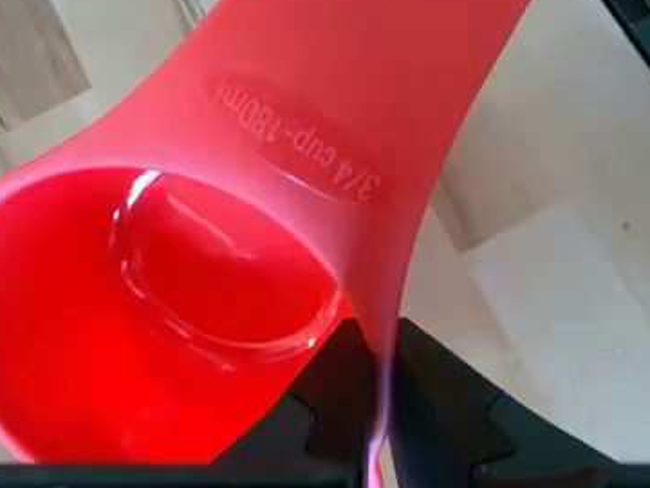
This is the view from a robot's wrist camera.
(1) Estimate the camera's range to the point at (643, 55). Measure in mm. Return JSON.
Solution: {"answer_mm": 211}
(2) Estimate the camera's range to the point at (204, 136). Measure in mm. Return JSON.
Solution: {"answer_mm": 90}
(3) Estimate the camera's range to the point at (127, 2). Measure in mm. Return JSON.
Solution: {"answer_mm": 226}
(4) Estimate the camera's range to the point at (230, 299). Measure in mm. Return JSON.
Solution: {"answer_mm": 127}
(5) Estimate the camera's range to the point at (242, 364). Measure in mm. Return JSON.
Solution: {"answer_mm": 127}
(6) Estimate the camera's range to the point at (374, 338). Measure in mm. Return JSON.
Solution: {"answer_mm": 92}
